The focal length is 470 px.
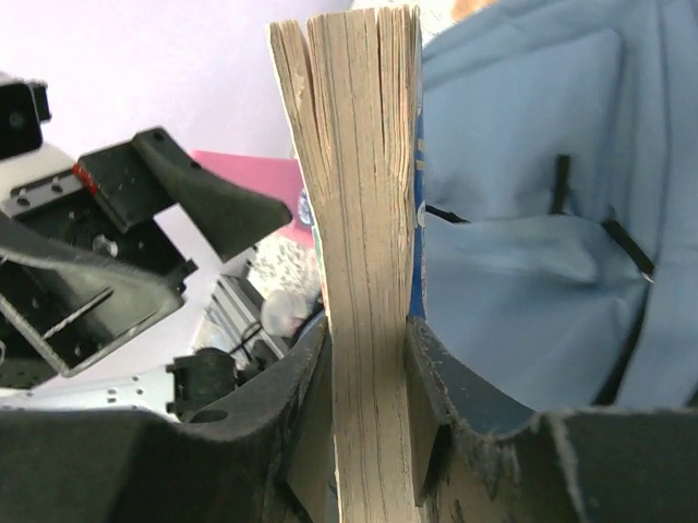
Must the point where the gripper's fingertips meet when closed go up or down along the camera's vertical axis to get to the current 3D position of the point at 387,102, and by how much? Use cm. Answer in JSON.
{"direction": "up", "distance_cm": 6.1}

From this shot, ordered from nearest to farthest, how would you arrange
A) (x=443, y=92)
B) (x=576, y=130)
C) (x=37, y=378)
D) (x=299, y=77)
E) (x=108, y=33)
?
(x=299, y=77)
(x=576, y=130)
(x=37, y=378)
(x=443, y=92)
(x=108, y=33)

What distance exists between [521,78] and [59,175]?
0.33 m

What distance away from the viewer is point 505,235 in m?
0.35

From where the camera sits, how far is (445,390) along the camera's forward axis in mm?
85

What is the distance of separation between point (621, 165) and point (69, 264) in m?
0.34

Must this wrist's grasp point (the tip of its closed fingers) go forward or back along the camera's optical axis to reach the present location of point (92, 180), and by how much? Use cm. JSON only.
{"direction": "forward", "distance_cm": 13.7}

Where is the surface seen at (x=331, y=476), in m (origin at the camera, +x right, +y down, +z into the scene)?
(-0.004, 0.055, 0.119)

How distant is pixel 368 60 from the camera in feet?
0.39

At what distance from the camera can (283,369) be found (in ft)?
0.32

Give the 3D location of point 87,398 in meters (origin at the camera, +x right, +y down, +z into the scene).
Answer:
(-0.291, 0.153, 0.536)

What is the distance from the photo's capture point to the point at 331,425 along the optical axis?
11.9cm

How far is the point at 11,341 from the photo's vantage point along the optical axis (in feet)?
1.09

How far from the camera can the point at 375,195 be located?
4.93 inches

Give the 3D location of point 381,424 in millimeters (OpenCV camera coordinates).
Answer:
(10, 48, 137)

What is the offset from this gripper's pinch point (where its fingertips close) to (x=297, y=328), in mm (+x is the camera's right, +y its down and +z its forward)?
(-72, 66, 459)

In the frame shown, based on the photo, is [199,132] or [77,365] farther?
[199,132]

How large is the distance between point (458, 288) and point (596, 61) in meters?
0.20

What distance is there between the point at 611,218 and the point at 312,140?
0.29m

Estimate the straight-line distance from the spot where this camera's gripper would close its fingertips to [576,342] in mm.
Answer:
225

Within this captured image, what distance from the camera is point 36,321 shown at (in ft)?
0.76

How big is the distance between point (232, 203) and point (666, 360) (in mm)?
280

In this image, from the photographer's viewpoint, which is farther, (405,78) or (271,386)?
(405,78)

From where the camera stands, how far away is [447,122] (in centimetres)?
44.0

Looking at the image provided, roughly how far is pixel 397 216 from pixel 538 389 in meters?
0.24

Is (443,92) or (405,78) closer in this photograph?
(405,78)

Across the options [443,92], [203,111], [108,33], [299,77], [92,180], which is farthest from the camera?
[203,111]
